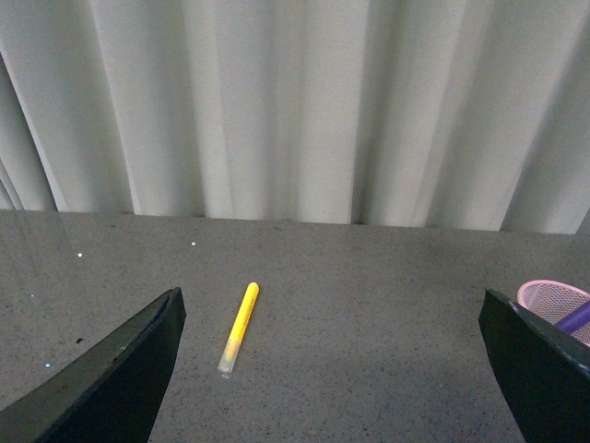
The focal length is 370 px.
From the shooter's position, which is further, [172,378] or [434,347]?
[434,347]

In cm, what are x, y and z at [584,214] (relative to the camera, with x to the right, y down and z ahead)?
(52.1, -2.2, 65.4)

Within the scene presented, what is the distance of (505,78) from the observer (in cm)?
54.2

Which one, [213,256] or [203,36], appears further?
[213,256]

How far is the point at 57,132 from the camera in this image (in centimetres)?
58.6

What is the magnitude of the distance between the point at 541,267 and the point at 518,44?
1.102 ft

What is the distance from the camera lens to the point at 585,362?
0.071m

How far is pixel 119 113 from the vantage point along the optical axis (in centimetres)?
55.9

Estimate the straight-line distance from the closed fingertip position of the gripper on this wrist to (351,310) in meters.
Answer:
0.393

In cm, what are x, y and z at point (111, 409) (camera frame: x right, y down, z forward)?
(-3.4, 3.4, 6.8)

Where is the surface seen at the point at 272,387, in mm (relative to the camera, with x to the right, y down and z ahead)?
(-23, 164, 376)

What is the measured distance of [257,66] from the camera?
528 mm

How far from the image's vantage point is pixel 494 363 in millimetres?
94

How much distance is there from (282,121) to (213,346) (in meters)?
0.362

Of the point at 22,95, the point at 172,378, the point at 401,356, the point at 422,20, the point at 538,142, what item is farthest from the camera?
the point at 538,142

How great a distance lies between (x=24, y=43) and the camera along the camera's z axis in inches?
20.07

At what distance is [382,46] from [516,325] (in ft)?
1.758

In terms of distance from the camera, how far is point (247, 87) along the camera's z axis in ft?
1.771

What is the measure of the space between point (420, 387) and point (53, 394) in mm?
392

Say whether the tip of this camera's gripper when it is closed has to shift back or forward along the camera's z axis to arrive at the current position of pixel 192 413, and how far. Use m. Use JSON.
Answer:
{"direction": "forward", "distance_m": 0.247}

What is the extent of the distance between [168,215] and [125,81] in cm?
24.0

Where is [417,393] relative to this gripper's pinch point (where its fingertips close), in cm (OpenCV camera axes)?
(11.8, 15.1, 27.6)

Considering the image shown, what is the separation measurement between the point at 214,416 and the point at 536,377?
0.331 meters

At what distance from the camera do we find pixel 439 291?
0.521 m

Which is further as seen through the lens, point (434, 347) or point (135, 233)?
point (135, 233)

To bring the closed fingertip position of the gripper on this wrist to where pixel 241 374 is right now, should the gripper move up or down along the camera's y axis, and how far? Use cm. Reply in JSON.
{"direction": "down", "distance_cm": 13.5}

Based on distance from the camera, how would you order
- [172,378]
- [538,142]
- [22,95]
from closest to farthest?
[172,378]
[22,95]
[538,142]
